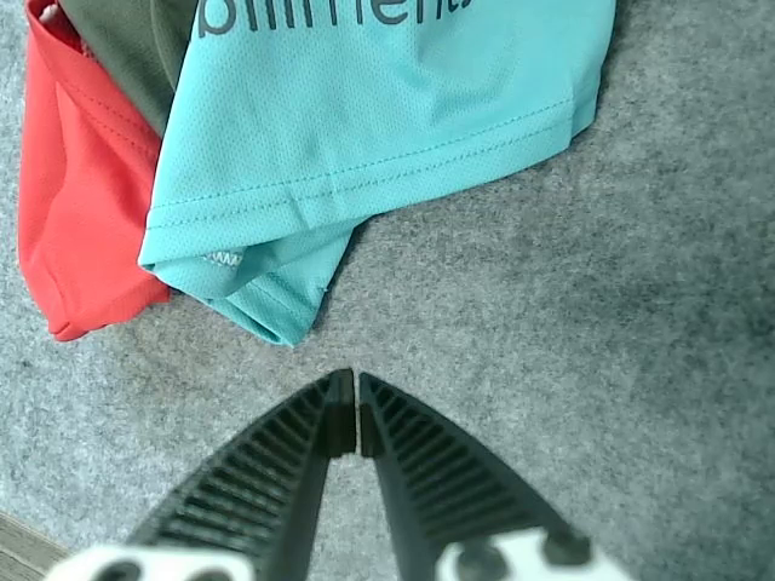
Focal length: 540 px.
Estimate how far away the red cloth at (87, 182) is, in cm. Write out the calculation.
Actual span: about 10.1 cm
Endpoints: (80, 40), (96, 328)
Span in pixels = sqrt((96 - 80)^2 + (328 - 40)^2) = 288 px
Depth = focal length * actual span / span in pixels = 540 * 10.1 / 288 = 18.9 cm
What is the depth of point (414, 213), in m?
0.22
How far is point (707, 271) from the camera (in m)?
0.19
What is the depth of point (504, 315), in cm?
21.0
